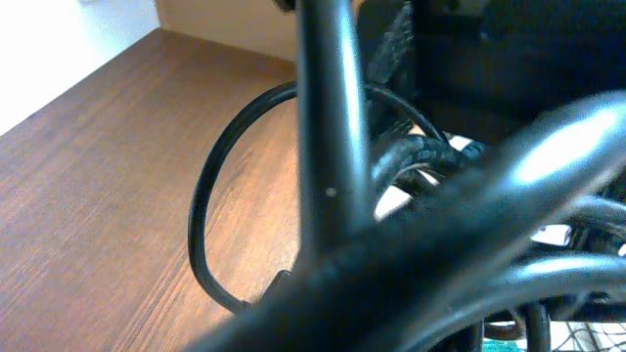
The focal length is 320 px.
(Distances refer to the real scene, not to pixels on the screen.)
<question>Give me the direct distance from the spot at pixel <506, 59> to the spot at pixel <25, 241>. Say it as you would aloud.</question>
<answer>Twenty-three inches.</answer>
<question>Distance of the spot at pixel <72, 231> relative to the spot at pixel <138, 233>? Say it as you would aloud.</question>
<answer>Four inches.</answer>
<question>How far away from the viewer does the spot at pixel <105, 140> sit? Say it as you would aloud.</question>
<answer>Twenty-three inches.</answer>
